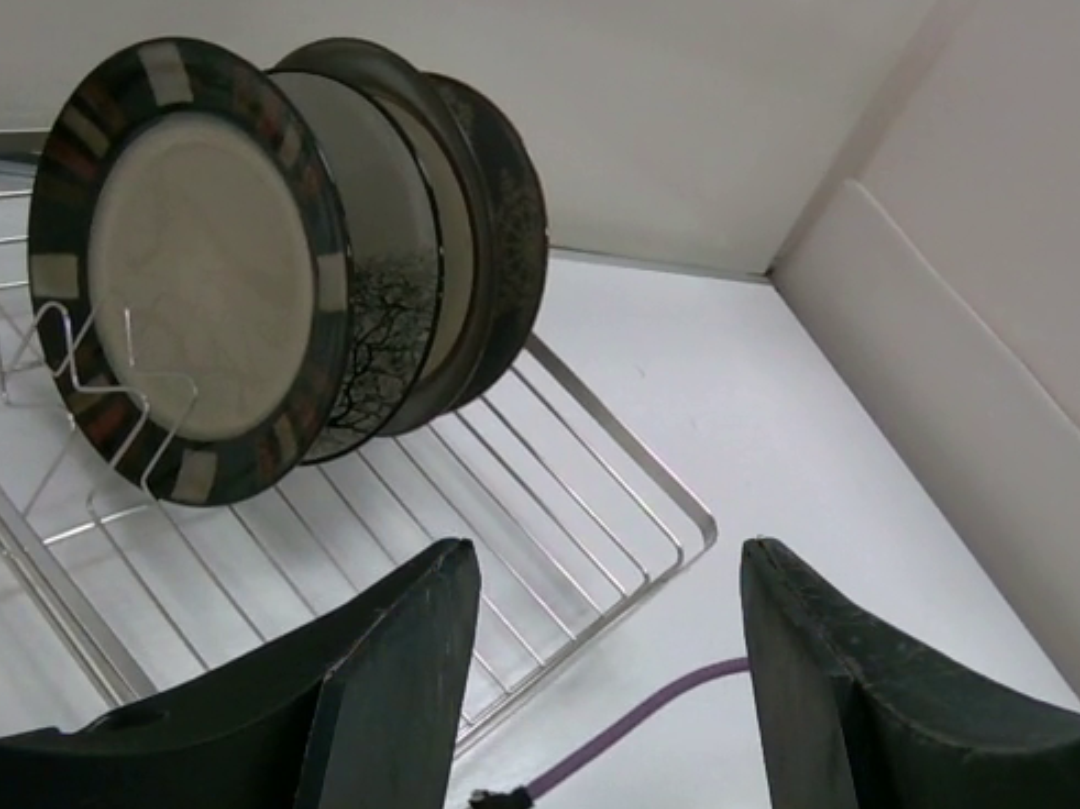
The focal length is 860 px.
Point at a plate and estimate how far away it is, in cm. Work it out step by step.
Location: (185, 216)
Endpoints: (190, 40), (190, 504)
Size in the image = 504 − 40 = 464 px
True size ≈ 21.7 cm
Depth = focal length × true size / size in the image = 860 × 21.7 / 464 = 40.2 cm
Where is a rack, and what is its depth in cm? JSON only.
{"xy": [157, 590], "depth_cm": 43.3}
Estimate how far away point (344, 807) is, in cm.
8.5
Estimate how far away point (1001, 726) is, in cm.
6.6
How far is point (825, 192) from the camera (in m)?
1.033
